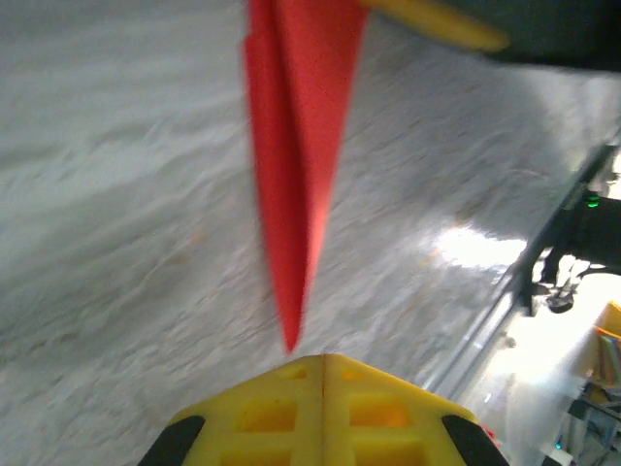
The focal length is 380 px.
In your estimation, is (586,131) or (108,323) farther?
(586,131)

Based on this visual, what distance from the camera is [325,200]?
136mm

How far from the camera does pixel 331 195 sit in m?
0.14

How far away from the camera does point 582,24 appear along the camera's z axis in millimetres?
89

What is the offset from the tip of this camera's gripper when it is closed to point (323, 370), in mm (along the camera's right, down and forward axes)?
(0, -6, -13)

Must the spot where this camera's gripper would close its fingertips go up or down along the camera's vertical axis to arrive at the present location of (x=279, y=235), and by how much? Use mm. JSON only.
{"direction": "up", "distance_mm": 34}

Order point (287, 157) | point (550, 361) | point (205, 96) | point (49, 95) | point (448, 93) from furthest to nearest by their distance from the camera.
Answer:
point (550, 361) → point (448, 93) → point (287, 157) → point (205, 96) → point (49, 95)

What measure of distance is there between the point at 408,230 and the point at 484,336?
0.519 ft

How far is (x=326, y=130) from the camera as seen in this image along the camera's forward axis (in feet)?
0.42

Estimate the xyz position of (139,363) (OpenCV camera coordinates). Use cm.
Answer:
(-4.9, 3.6, 10.5)

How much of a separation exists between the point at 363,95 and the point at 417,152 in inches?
1.75

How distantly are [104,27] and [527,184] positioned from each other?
0.881 feet

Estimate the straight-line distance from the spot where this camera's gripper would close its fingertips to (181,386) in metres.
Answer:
0.05

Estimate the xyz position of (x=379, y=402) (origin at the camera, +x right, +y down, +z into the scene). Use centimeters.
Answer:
(1.2, 3.1, 7.0)

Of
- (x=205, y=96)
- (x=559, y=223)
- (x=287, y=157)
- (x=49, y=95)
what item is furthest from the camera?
(x=559, y=223)

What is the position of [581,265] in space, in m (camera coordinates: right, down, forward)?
(0.245, 0.029, 0.346)

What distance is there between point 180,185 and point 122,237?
0.02m

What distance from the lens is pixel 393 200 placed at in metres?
0.16

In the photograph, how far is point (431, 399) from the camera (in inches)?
2.67

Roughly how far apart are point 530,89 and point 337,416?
0.787 ft

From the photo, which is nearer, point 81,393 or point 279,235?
point 81,393

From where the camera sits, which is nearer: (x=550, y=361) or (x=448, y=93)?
(x=448, y=93)

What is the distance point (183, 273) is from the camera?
0.351ft

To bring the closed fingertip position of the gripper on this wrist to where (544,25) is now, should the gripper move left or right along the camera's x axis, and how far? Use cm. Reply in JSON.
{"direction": "right", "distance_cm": 5.2}

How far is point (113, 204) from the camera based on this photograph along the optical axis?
9.0cm

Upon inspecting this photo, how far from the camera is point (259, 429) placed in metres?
0.07

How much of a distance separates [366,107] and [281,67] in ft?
0.13
